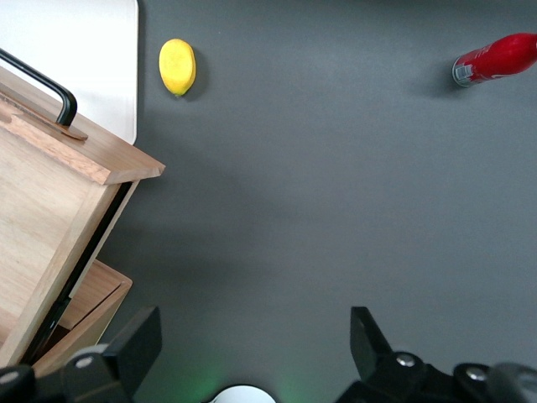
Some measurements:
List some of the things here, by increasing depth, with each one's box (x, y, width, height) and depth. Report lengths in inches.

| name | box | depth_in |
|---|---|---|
| wooden cabinet | [0, 68, 164, 298] | 14.2 |
| red bottle | [452, 33, 85, 54] | 16.4 |
| yellow lemon | [159, 39, 37, 57] | 19.9 |
| white tray | [0, 0, 138, 144] | 21.0 |

